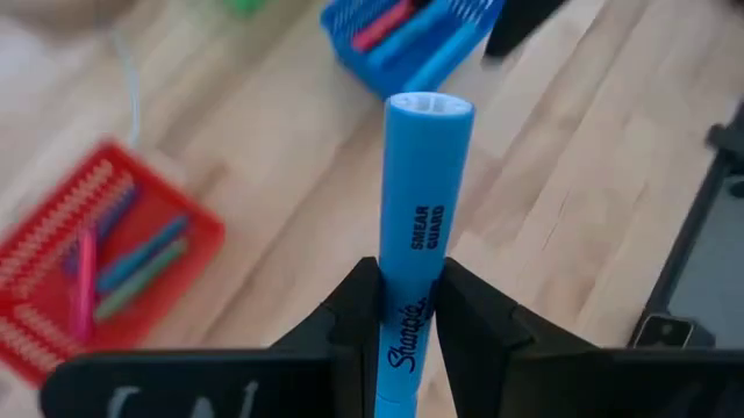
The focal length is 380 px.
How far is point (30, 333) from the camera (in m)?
0.27
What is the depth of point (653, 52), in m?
0.43
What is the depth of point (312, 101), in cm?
36.0
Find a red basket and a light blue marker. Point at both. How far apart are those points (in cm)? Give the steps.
Red basket: pixel (40, 344), depth ≈ 26.8 cm
Light blue marker: pixel (430, 117), depth ≈ 7.3 cm
Difference across the image ≈ 27.6 cm
Depth difference = 26.8 - 7.3 = 19.5 cm
Distance = √(difference across the image² + depth difference²) = √(27.6² + 19.5²) = 33.8 cm
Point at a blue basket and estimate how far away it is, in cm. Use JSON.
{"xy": [414, 69], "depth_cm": 37.7}
